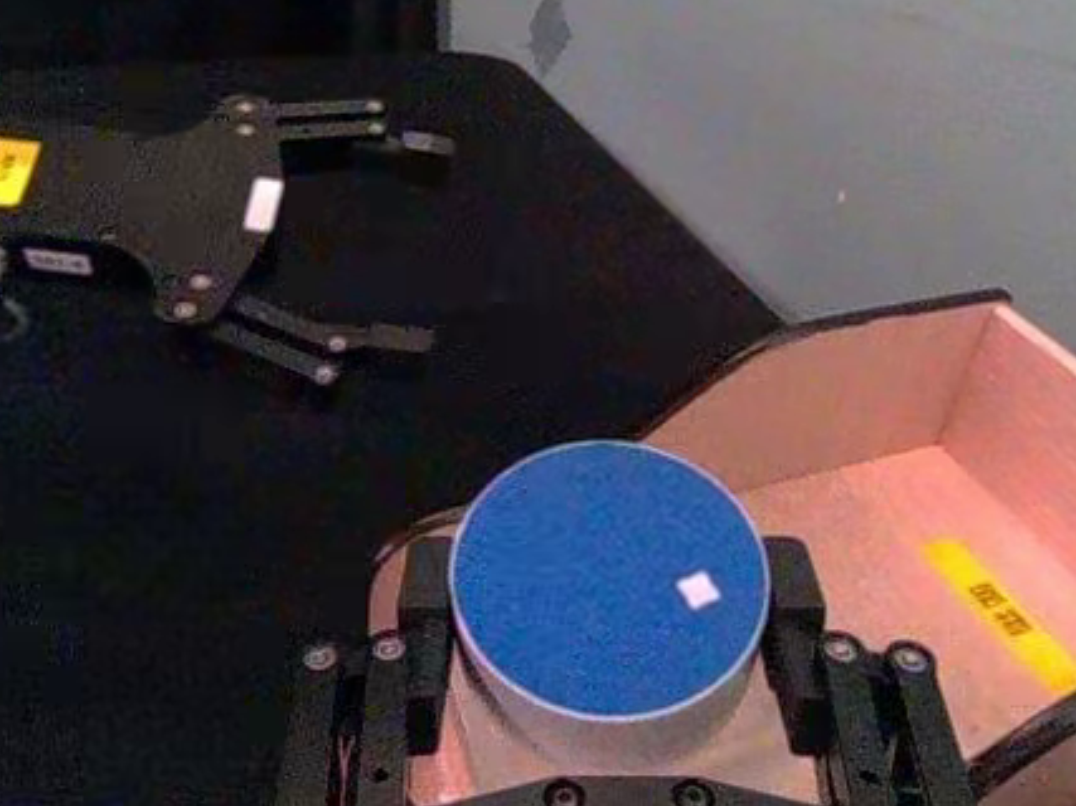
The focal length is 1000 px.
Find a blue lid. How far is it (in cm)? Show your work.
Pixel: (611, 578)
Endpoints: (452, 580), (764, 580)
Size in the image = 764 - 452 = 312 px
True size ~ 4.6 cm
Distance from the camera = focal length * true size / size in the image = 1000 * 4.6 / 312 = 14.7 cm
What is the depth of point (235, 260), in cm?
28.3
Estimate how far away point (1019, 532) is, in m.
0.28
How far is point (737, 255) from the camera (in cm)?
57.0
